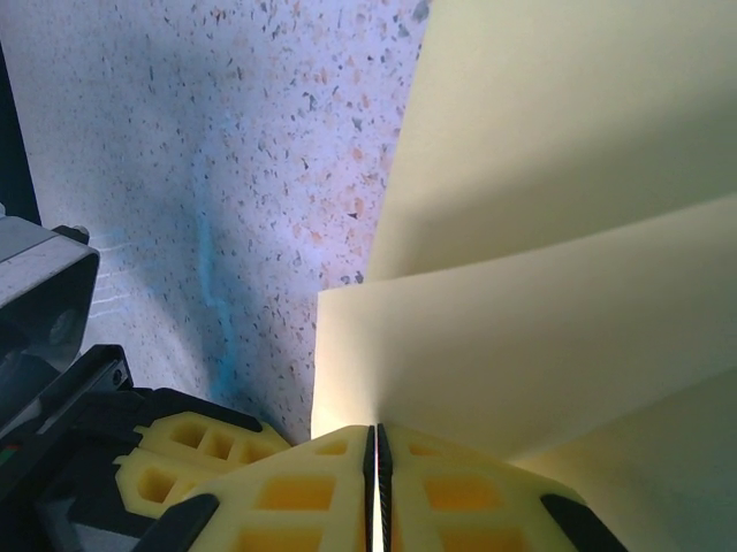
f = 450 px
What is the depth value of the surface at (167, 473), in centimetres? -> 12.9 centimetres
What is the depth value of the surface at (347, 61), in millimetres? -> 97 millimetres
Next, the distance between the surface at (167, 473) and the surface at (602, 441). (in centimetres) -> 11.6 centimetres
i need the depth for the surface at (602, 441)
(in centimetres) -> 7.4 centimetres
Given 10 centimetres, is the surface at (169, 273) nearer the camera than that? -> no
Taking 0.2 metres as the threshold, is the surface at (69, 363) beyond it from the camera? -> no
